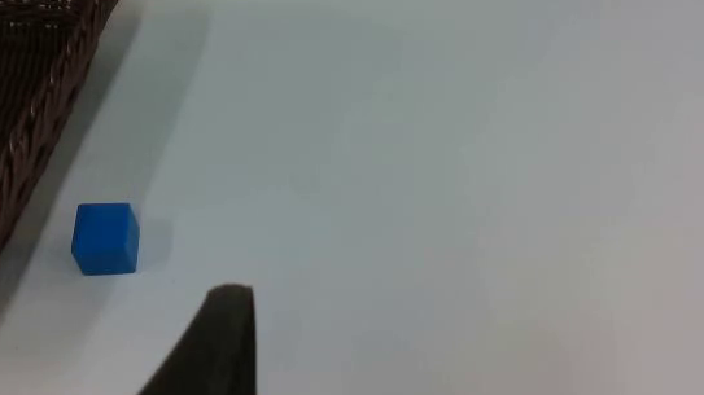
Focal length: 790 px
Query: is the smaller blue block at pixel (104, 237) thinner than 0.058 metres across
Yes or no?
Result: yes
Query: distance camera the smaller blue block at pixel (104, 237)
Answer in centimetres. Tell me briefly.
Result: The distance from the camera to the smaller blue block at pixel (104, 237) is 42.5 centimetres.
